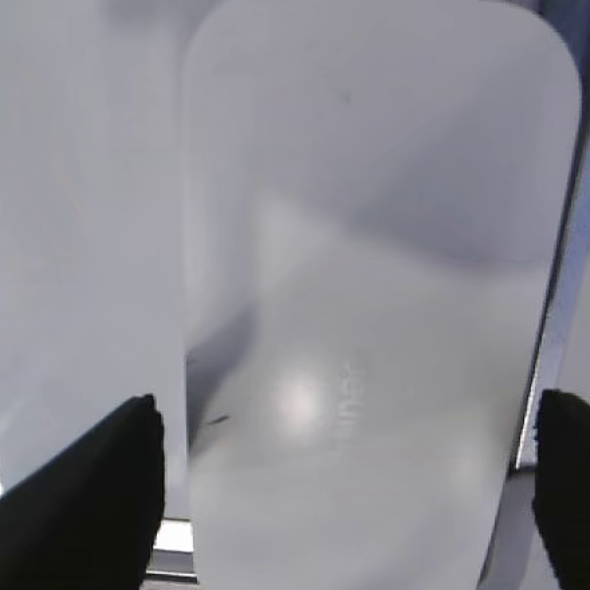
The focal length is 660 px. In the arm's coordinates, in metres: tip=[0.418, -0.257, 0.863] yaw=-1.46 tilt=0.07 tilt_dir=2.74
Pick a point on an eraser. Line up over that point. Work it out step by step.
Eraser: pixel (370, 309)
Where the gripper would land: (347, 435)
Offset right in the picture ≈ 0.004 m
Offset up in the picture ≈ 0.026 m
Picture right, in the arm's axes = (cos(yaw), sin(yaw)) = (cos(-1.46), sin(-1.46)) = (0.111, -0.994)
Picture up, in the arm's axes = (-sin(yaw), cos(yaw)) = (0.994, 0.111)
Move = offset right * picture right + offset up * picture up = 0.004 * (0.111, -0.994) + 0.026 * (0.994, 0.111) = (0.026, -0.001) m
Goal = tip + move = (0.418, -0.257) + (0.026, -0.001) = (0.444, -0.258) m
Length of the move = sqrt(0.026^2 + (-0.001)^2) = 0.026 m
Lined up to begin with (within 0.02 m)? 0.026 >= 0.02, so no
